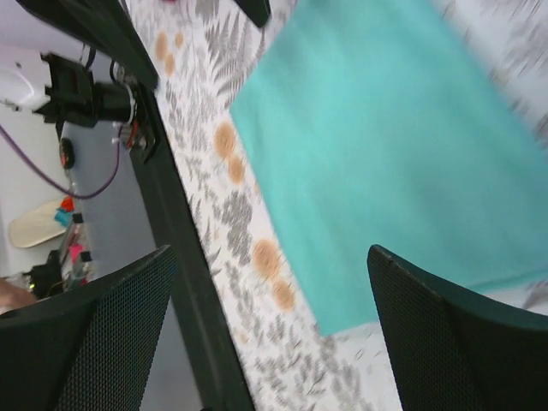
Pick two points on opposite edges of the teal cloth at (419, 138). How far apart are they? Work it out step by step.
Actual size ≈ 19.5 cm
Endpoints: (263, 197), (505, 106)
Size in pixels = √((505 - 263)² + (197 - 106)²) = 259 px
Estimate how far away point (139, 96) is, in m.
0.542
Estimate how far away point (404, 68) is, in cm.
21.4
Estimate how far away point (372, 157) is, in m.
0.233
